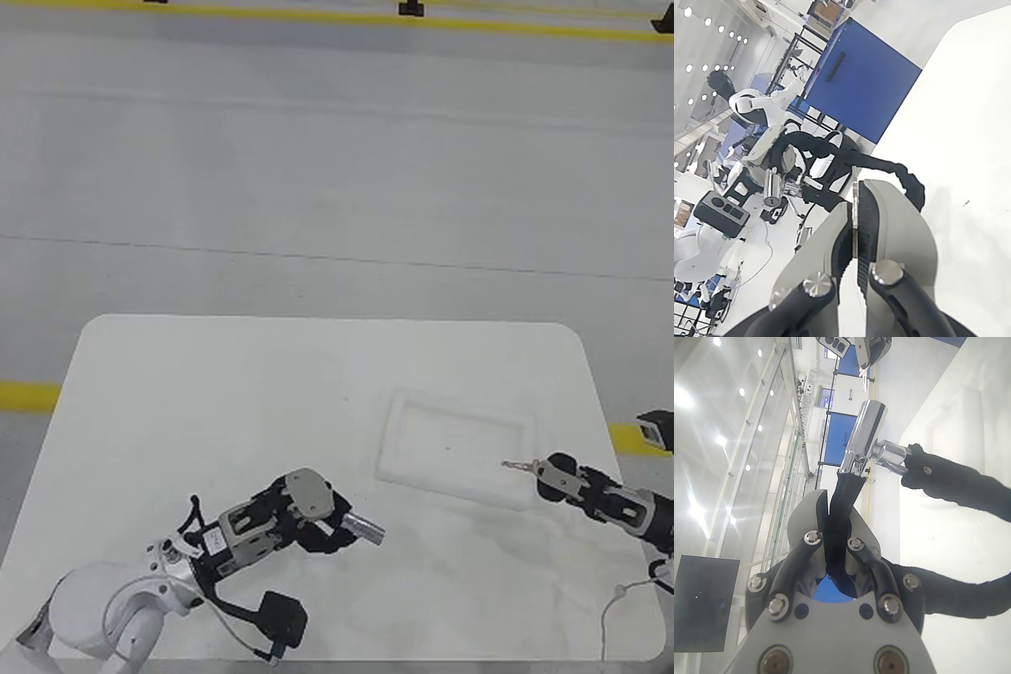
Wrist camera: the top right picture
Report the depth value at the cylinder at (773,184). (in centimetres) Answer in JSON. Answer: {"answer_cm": 42.6}
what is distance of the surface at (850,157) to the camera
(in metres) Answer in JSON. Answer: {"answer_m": 0.432}
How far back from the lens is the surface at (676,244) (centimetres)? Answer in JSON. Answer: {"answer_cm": 63.3}
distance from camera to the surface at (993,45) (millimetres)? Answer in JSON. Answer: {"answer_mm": 608}
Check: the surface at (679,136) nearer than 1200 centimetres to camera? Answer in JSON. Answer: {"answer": true}
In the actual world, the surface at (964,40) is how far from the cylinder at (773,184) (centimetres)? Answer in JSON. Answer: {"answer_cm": 58.3}
